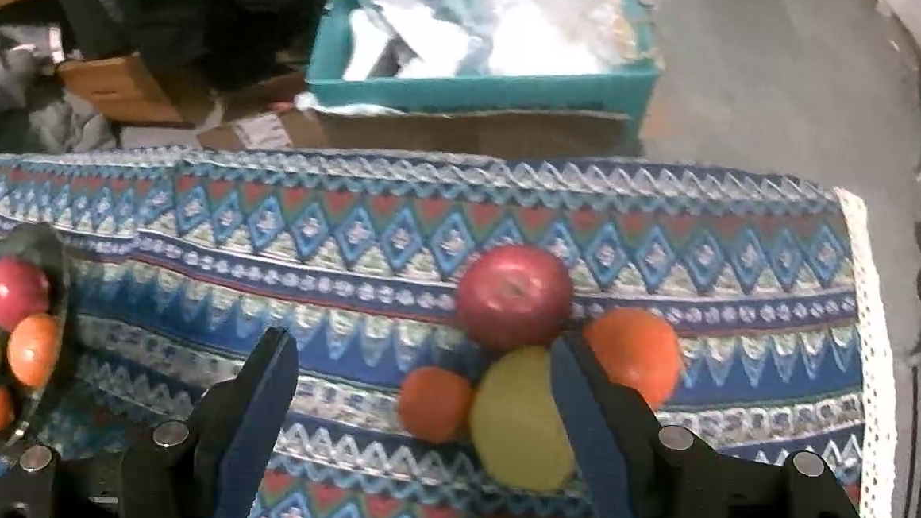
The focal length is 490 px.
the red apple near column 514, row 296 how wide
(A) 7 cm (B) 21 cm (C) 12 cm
A
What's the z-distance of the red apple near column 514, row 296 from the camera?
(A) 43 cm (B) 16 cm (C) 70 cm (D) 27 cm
D
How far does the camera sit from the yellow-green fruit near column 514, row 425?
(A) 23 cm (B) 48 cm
A
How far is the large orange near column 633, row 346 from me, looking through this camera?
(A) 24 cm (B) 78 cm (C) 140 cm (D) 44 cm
A
